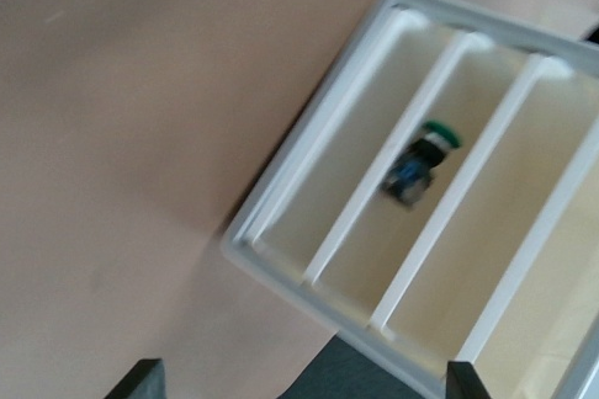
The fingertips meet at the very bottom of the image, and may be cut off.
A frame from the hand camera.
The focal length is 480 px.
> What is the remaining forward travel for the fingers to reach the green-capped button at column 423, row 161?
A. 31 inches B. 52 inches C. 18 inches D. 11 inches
D.
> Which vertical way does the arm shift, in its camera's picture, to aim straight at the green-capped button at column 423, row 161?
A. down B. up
B.
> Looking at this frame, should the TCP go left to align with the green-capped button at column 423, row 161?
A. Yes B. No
B.
